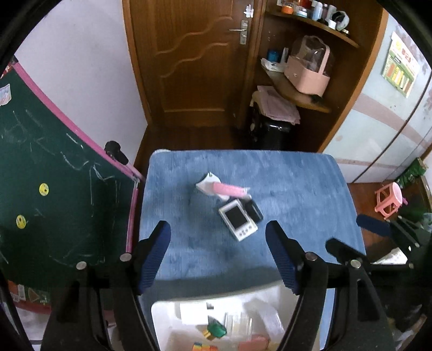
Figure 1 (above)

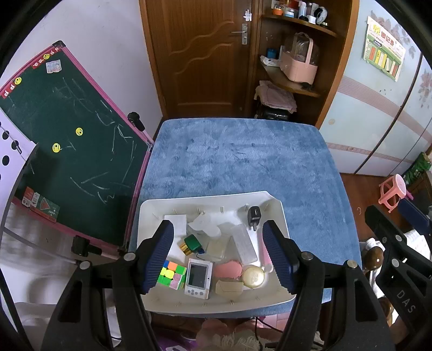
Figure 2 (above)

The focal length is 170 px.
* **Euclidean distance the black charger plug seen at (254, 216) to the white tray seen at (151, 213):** 24 centimeters
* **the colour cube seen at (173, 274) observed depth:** 29 centimeters
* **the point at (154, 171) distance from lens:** 49 centimeters
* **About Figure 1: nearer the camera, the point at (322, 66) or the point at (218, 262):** the point at (218, 262)
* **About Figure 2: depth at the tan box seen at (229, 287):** 30 centimeters
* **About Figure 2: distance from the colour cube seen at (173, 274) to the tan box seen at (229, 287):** 12 centimeters
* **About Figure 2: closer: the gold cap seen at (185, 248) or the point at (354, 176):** the gold cap seen at (185, 248)
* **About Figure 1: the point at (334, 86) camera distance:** 58 centimeters
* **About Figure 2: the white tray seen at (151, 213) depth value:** 37 centimeters
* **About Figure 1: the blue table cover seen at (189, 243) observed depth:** 36 centimeters
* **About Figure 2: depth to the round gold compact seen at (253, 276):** 32 centimeters
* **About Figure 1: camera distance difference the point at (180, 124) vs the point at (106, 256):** 109 centimeters
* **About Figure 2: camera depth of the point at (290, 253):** 7 centimeters
